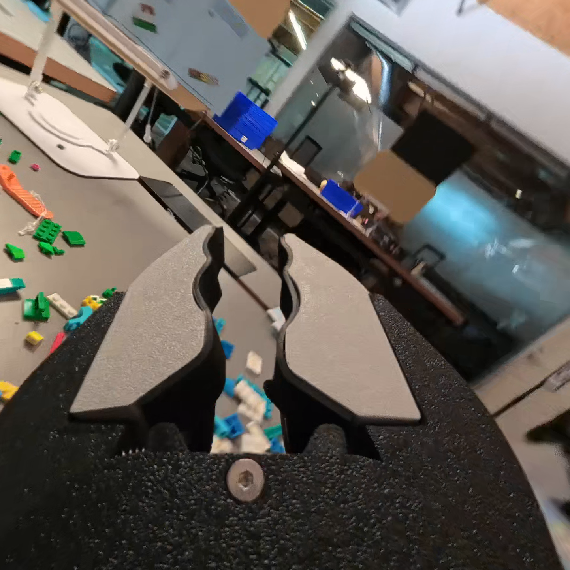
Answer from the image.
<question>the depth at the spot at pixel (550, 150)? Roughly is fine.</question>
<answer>Approximately 323cm</answer>
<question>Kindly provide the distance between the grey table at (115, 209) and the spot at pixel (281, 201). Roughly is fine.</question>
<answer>Approximately 173cm</answer>
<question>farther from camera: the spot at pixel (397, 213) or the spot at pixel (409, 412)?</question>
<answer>The spot at pixel (397, 213)</answer>
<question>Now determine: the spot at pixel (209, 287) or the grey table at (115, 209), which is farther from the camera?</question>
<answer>The grey table at (115, 209)</answer>
